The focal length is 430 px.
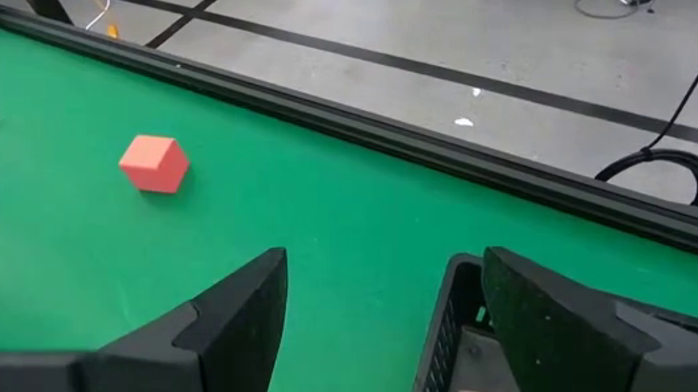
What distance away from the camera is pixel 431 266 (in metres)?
0.26

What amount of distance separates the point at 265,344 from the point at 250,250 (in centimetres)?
19.7

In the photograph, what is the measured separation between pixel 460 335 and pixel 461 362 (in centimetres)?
1.3

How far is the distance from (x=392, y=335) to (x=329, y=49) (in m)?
1.75

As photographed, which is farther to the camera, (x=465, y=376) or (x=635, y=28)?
(x=635, y=28)

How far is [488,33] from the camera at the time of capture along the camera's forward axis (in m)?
1.83

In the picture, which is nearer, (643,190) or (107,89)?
(107,89)

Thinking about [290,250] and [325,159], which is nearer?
[290,250]

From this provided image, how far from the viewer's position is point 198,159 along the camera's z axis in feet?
1.08

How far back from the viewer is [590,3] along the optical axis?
1.91 m

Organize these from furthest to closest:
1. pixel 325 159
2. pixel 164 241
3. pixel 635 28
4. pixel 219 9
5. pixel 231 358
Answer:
pixel 219 9
pixel 635 28
pixel 325 159
pixel 164 241
pixel 231 358

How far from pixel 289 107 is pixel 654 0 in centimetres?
222.5

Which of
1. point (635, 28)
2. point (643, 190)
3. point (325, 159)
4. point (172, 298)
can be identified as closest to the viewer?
point (172, 298)

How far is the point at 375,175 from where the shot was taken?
30.6 centimetres

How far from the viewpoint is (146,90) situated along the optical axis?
386 mm

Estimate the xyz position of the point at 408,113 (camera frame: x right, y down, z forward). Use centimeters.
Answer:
(21.6, -30.2, 156.3)

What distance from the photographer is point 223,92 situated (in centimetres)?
35.9

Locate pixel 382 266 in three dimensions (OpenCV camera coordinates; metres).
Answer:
(0.020, 0.043, 0.262)

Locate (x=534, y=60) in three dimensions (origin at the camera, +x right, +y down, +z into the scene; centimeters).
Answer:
(73.5, -54.0, 169.9)

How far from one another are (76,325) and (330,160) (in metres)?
0.19

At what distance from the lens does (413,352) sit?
230mm

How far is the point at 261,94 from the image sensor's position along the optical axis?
0.34 m

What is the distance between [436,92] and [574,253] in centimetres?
144.5
